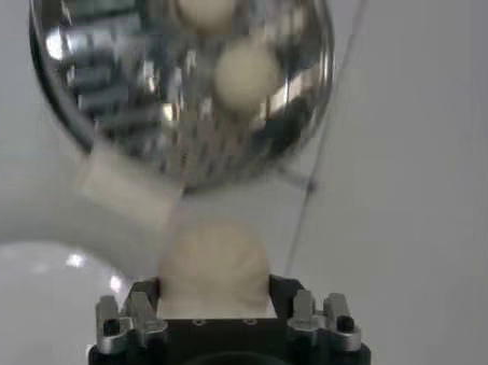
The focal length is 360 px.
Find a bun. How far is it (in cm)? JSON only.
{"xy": [246, 73], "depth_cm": 35.7}
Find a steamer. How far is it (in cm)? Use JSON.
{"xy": [100, 103], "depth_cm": 34.3}
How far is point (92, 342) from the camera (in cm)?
46.8
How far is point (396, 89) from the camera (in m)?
0.699
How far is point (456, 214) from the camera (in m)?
0.756
